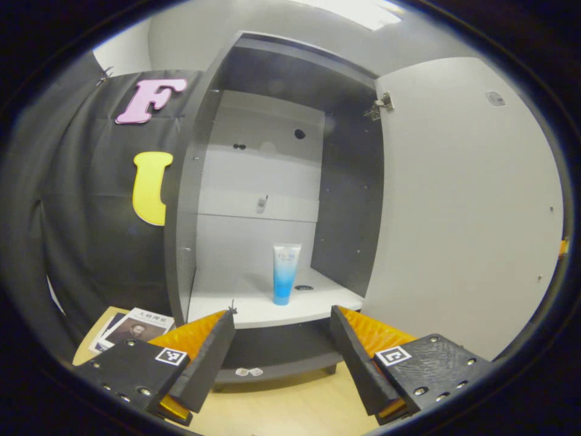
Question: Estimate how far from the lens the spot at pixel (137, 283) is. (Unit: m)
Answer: 0.545 m

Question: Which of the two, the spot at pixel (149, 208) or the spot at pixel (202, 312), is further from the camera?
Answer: the spot at pixel (149, 208)

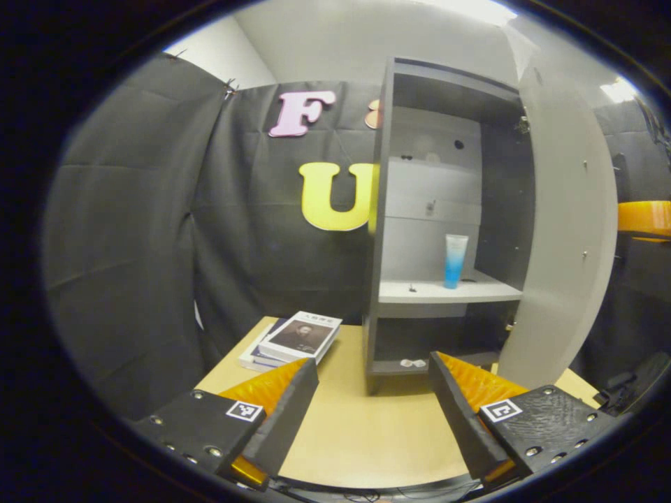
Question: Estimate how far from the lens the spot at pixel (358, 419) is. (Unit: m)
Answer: 0.404 m

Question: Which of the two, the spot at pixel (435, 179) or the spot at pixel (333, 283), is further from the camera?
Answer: the spot at pixel (333, 283)

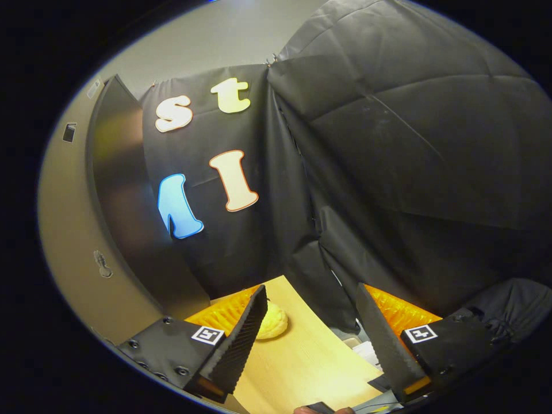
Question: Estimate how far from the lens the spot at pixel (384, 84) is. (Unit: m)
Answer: 0.266 m

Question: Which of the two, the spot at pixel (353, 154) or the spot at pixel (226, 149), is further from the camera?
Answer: the spot at pixel (226, 149)

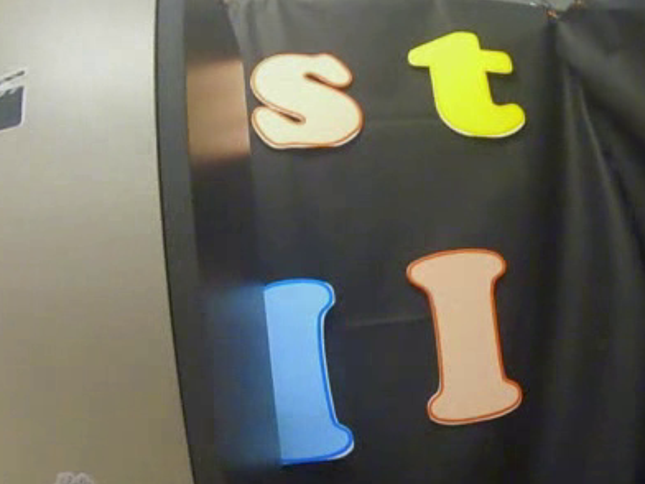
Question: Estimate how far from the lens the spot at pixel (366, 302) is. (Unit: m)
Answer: 0.757 m

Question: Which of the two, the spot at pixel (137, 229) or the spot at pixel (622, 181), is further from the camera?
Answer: the spot at pixel (622, 181)

